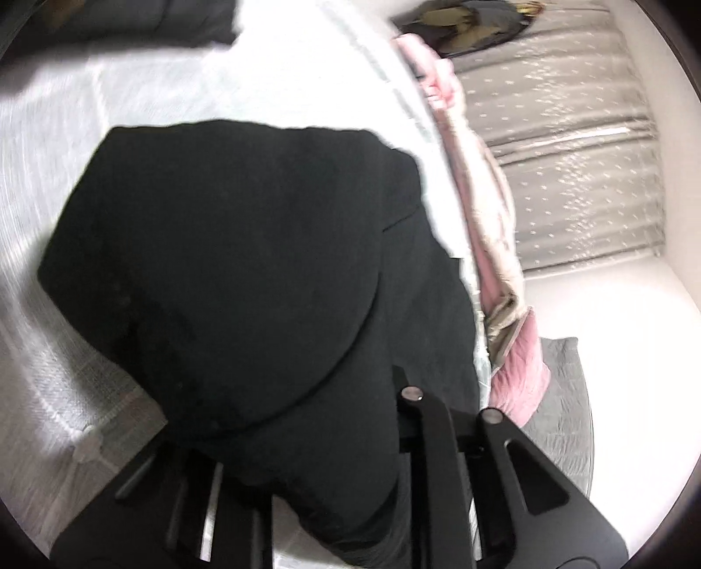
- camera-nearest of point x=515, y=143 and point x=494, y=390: Point x=494, y=390
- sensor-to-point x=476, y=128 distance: 167.5 cm
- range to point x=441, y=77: 64.9 cm
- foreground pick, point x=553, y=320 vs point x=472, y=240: Point x=472, y=240
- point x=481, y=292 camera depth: 81.1 cm
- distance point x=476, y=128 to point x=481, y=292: 161.1 cm
